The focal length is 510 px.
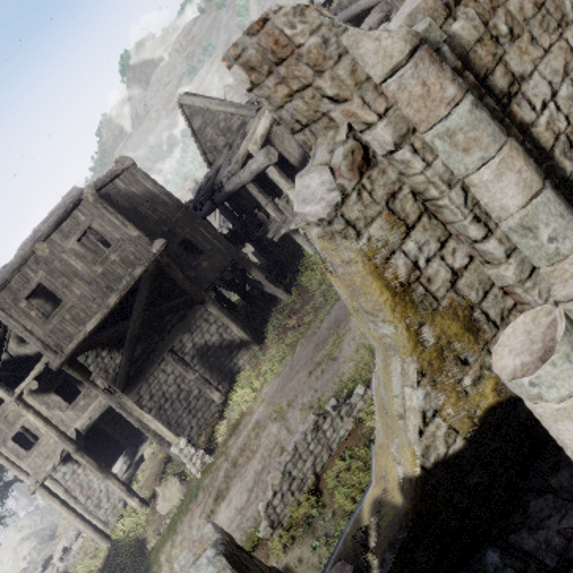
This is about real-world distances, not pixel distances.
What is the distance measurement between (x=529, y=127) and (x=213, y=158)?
21.0 meters

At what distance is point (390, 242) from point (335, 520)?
677cm

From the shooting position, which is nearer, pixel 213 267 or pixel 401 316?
pixel 401 316

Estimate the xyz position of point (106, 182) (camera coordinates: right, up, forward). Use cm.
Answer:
(-652, 374, 1764)

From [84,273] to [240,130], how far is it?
31.9 ft

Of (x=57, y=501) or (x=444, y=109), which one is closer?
(x=444, y=109)

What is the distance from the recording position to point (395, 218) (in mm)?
5778

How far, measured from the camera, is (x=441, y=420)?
599cm

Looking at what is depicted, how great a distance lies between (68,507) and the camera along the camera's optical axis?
61.9 ft

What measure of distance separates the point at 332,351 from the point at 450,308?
8.28 meters

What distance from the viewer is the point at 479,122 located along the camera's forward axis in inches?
217

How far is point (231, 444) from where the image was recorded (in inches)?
603

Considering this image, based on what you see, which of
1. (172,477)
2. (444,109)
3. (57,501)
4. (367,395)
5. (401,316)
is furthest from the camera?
(57,501)

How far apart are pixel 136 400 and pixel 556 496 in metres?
14.4

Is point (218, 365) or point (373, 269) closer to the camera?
point (373, 269)

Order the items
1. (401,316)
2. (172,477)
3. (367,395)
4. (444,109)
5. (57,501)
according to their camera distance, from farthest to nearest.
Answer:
(57,501)
(172,477)
(367,395)
(401,316)
(444,109)

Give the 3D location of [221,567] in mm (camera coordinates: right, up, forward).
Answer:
(-610, -2611, 4522)

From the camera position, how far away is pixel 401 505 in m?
5.91

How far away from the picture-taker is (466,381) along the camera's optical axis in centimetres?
615

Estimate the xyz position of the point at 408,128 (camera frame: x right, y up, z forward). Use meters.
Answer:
(1.20, 1.60, 5.48)

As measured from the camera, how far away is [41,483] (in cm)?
1854

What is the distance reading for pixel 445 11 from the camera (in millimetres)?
6168

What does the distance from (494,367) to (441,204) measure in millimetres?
2844
